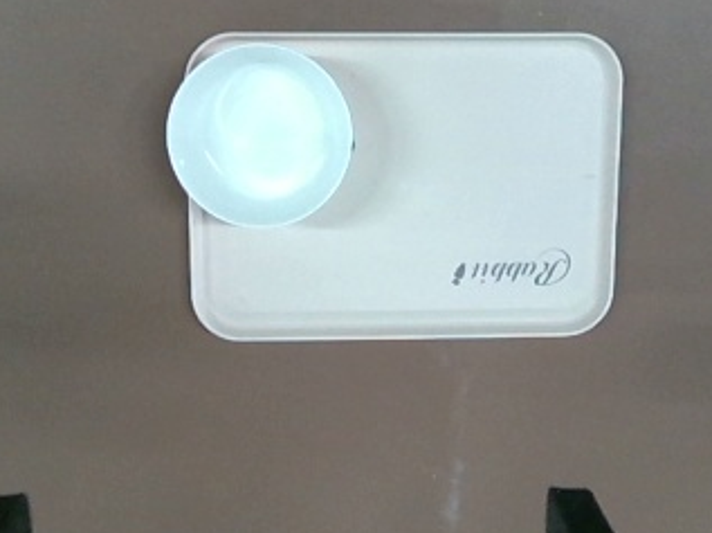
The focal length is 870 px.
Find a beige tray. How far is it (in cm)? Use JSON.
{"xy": [477, 192], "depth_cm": 62.8}
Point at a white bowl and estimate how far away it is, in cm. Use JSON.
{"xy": [261, 131], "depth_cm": 59.7}
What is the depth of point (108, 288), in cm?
62.9
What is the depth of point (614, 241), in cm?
63.8
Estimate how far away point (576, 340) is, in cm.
65.0
